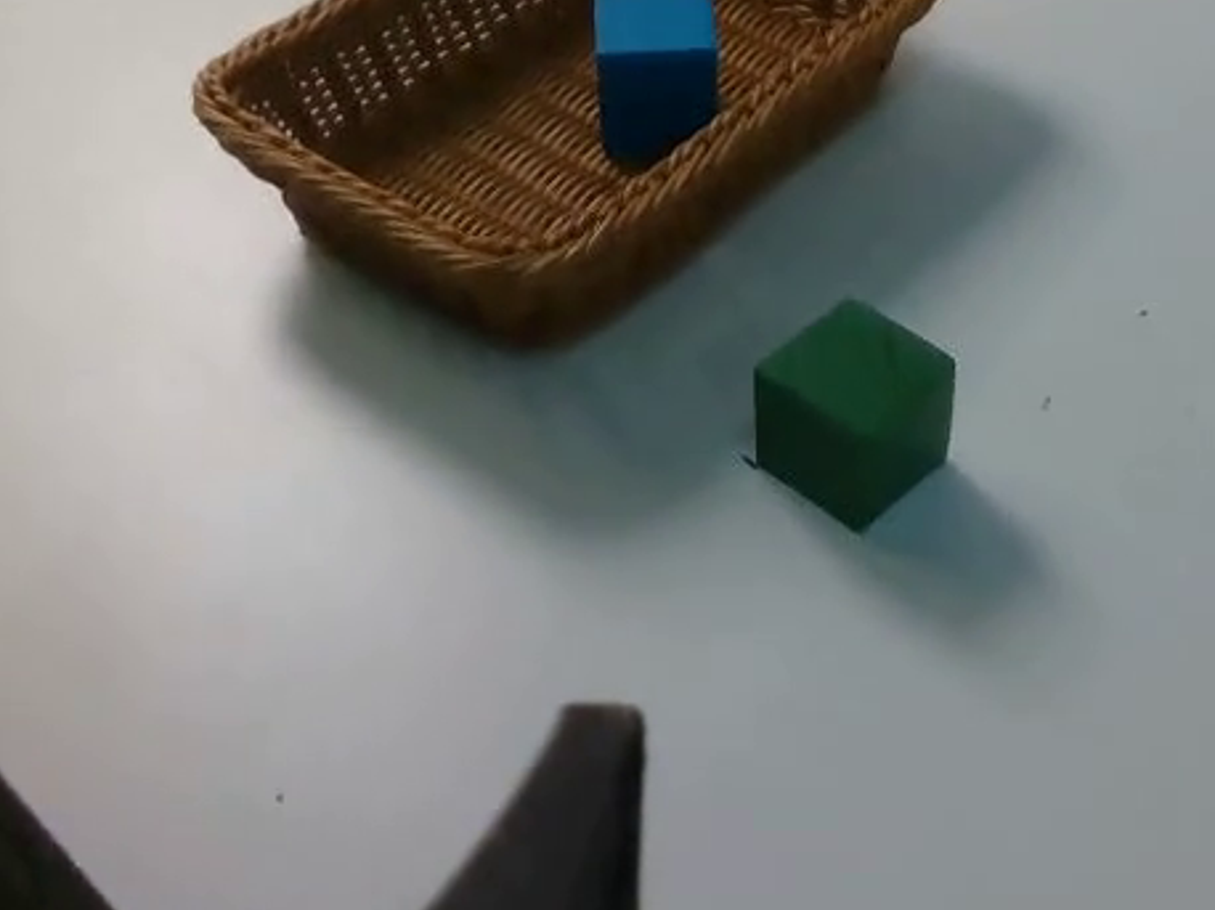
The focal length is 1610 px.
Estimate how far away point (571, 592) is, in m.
0.542
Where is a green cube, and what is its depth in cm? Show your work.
Pixel: (855, 393)
Edge pixels: (799, 489), (907, 329)
Size in the image = √((907 - 799)² + (489 - 329)²) = 193 px
Actual size ≈ 6.7 cm
Distance = focal length × actual size / size in the image = 1610 × 6.7 / 193 = 55.9 cm
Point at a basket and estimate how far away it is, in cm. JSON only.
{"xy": [420, 110], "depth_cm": 71.3}
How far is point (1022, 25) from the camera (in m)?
0.774
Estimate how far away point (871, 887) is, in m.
0.466
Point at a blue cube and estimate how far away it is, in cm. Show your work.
Pixel: (653, 30)
Edge pixels: (598, 74), (717, 74)
Size in the image = 717 - 598 = 119 px
Actual size ≈ 4.8 cm
Distance = focal length × actual size / size in the image = 1610 × 4.8 / 119 = 64.9 cm
